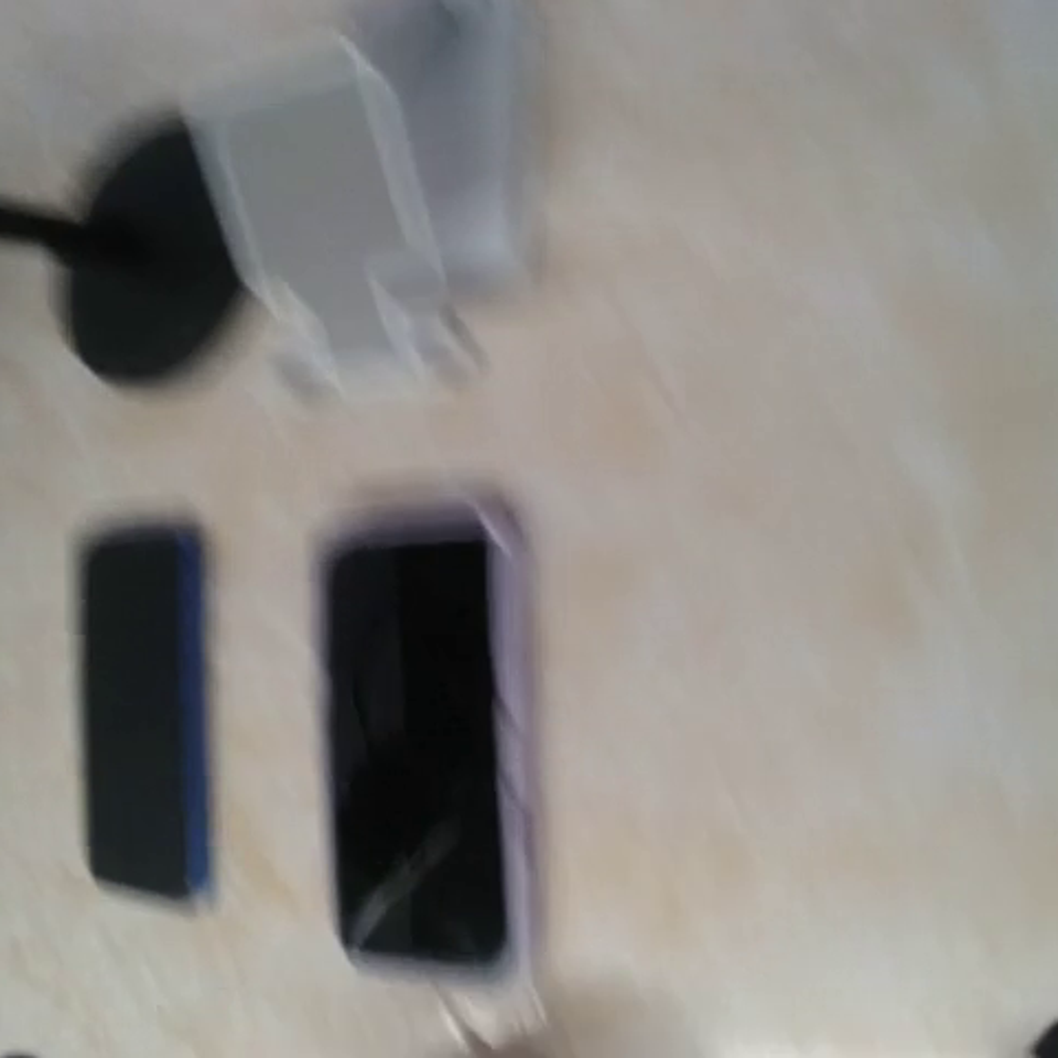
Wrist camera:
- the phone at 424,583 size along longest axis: 0.147 metres
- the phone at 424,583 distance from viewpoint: 0.350 metres
